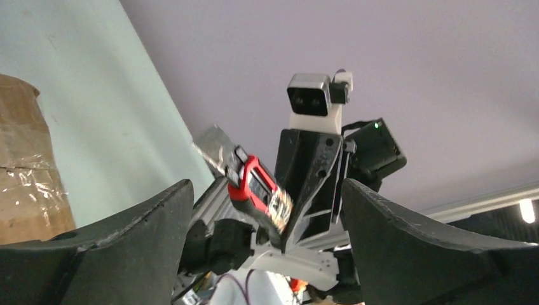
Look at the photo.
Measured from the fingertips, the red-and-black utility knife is 3 centimetres away.
